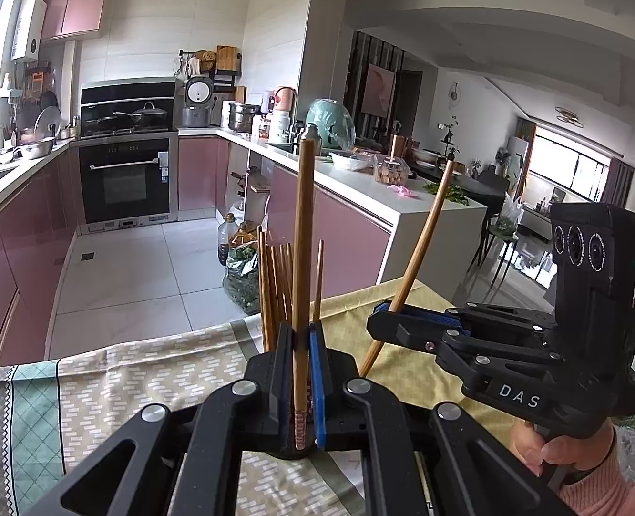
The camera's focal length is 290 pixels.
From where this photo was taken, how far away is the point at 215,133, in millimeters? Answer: 2060mm
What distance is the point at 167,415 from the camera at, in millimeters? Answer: 61mm
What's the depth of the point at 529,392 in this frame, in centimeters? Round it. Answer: 9cm
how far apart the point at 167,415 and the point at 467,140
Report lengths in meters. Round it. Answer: 5.83m
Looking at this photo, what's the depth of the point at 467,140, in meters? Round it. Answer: 4.64m
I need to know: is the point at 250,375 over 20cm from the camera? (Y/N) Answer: N
